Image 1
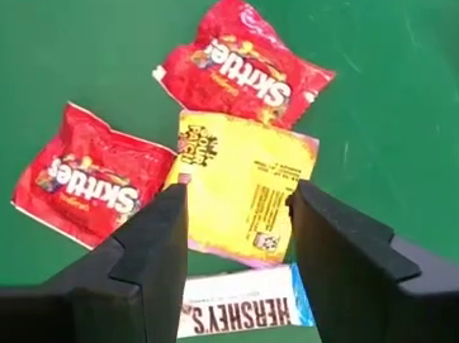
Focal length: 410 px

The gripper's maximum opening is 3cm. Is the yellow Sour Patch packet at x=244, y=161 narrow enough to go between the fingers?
No.

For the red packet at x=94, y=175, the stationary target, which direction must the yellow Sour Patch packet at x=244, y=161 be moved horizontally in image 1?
Left.

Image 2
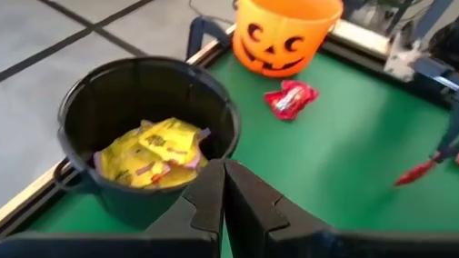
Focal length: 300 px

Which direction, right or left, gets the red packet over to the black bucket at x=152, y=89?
Left.

